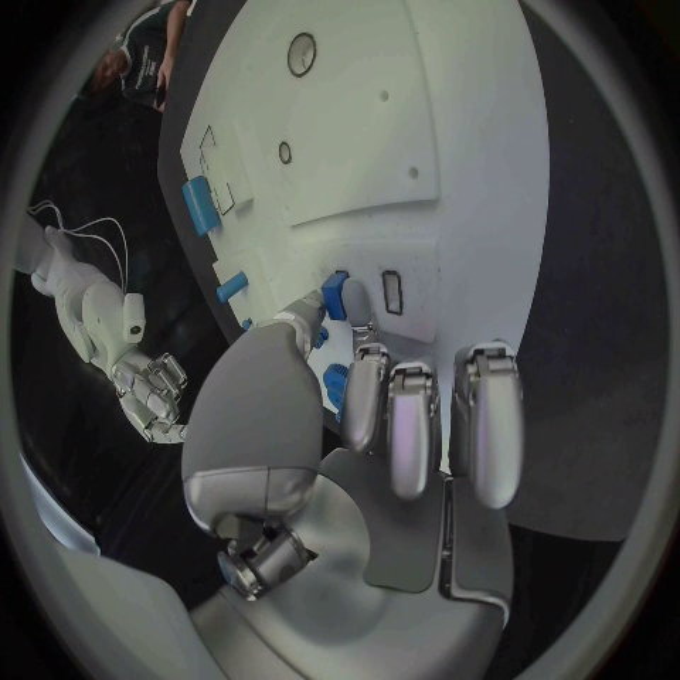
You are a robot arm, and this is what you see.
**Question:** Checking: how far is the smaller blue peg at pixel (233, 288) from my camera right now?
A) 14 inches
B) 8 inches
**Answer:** B

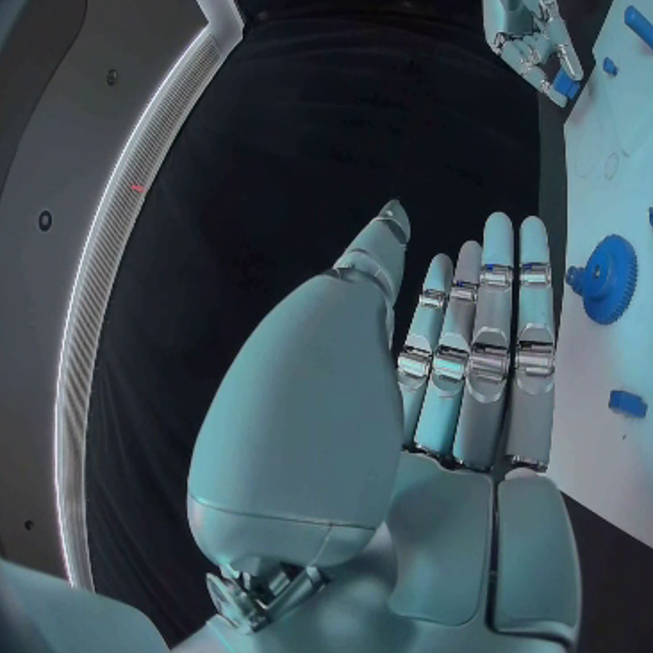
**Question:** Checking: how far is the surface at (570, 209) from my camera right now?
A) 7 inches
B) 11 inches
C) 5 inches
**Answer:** A

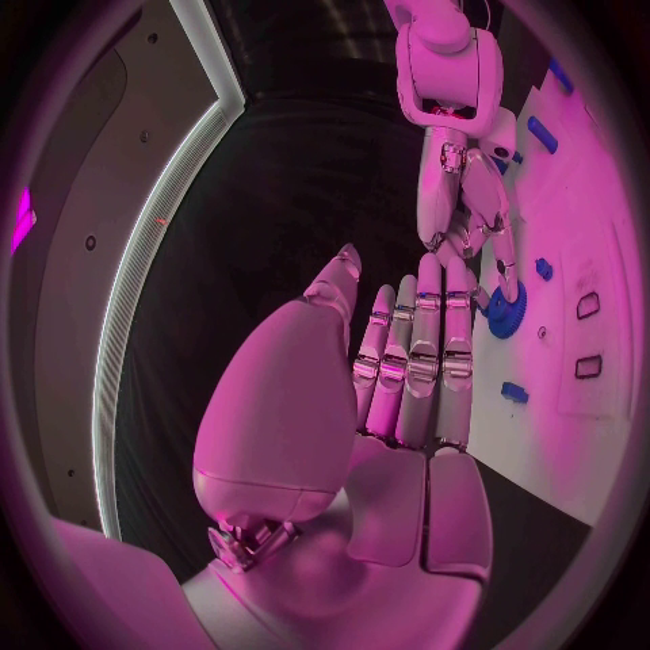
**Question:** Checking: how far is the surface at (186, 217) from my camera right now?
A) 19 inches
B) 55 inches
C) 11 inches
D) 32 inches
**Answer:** D

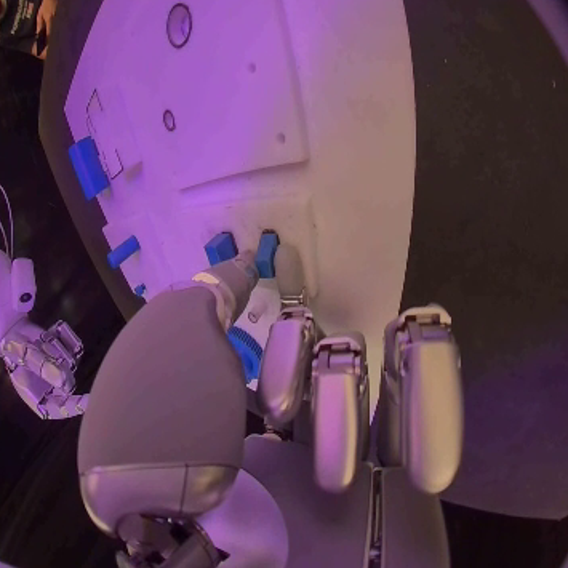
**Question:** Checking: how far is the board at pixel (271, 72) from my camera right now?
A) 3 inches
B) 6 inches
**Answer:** A

